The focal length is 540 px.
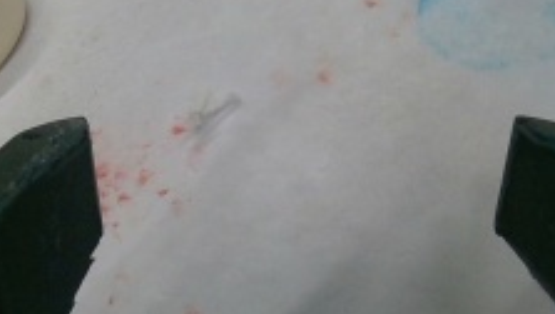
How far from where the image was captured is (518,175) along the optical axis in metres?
0.092

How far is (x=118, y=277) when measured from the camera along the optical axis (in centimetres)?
13.9

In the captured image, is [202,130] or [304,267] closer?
[304,267]

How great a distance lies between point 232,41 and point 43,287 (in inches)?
4.27

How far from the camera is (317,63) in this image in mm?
156

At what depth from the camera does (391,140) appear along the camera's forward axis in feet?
0.445

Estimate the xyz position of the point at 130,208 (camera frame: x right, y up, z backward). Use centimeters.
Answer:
(-4.1, -1.4, -15.0)

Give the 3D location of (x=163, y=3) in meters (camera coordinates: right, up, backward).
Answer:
(-0.041, 0.054, -0.194)

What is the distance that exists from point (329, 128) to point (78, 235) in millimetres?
72

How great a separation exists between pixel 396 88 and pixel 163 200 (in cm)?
7.0

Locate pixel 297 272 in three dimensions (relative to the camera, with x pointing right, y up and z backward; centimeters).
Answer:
(0.5, -2.7, -12.5)

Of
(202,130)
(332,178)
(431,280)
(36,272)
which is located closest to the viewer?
(36,272)

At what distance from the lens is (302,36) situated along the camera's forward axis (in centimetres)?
16.4

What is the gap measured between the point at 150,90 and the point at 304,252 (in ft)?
0.258

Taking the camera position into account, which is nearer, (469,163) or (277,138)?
(469,163)

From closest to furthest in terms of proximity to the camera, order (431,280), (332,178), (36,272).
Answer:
(36,272) → (431,280) → (332,178)

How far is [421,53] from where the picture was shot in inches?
5.79

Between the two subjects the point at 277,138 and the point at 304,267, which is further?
the point at 277,138

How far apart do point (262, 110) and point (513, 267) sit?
0.077m

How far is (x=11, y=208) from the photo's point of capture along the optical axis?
0.075m

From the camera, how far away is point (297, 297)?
0.122 m

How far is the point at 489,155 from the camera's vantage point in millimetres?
126

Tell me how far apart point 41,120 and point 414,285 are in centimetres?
13.5
